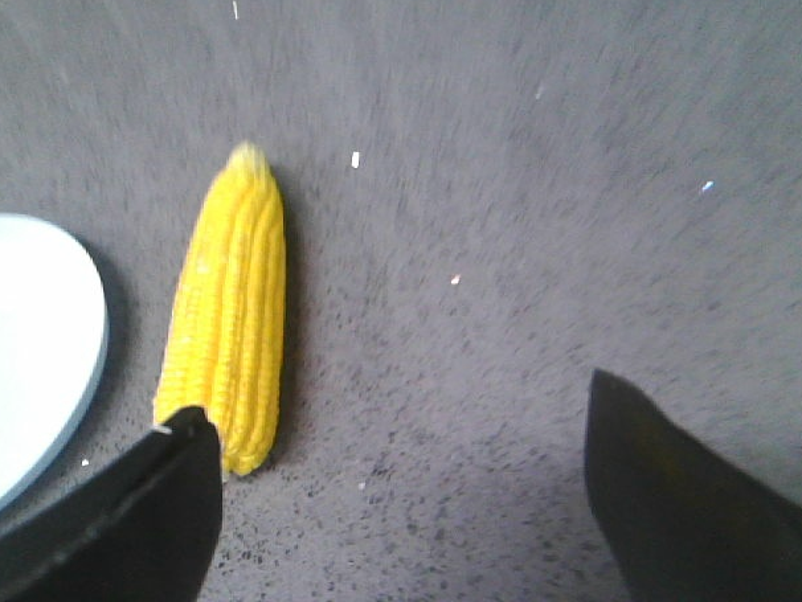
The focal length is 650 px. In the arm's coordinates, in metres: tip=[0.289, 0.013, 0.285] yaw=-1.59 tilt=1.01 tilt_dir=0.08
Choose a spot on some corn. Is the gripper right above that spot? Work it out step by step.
Corn: at (226, 330)
Where the gripper would land: below the image
Error right in the image ≈ -0.095 m
Error up in the image ≈ 0.103 m
Image right, in the arm's axes = (cos(yaw), sin(yaw)) = (cos(-1.59), sin(-1.59)) = (-0.019, -1.000)
Image up, in the arm's axes = (-sin(yaw), cos(yaw)) = (1.000, -0.019)
Move = error right · image right + error up · image up = -0.095 · (-0.019, -1.000) + 0.103 · (1.000, -0.019) = (0.105, 0.093) m
Goal = tip + move = (0.289, 0.013) + (0.105, 0.093) = (0.394, 0.106) m
Length of the move = √(0.105² + 0.093²) = 0.140 m
Lined up (within 0.02 m)? 0.140 ≥ 0.02, so no
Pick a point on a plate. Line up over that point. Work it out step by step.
Plate: at (41, 310)
Where the gripper would land: below the image
Error right in the image ≈ -0.221 m
Error up in the image ≈ 0.151 m
Image right, in the arm's axes = (cos(yaw), sin(yaw)) = (cos(-1.59), sin(-1.59)) = (-0.019, -1.000)
Image up, in the arm's axes = (-sin(yaw), cos(yaw)) = (1.000, -0.019)
Move = error right · image right + error up · image up = -0.221 · (-0.019, -1.000) + 0.151 · (1.000, -0.019) = (0.155, 0.218) m
Goal = tip + move = (0.289, 0.013) + (0.155, 0.218) = (0.444, 0.231) m
Length of the move = √(0.155² + 0.218²) = 0.267 m
Lined up to begin with (within 0.02 m)? 0.267 ≥ 0.02, so no
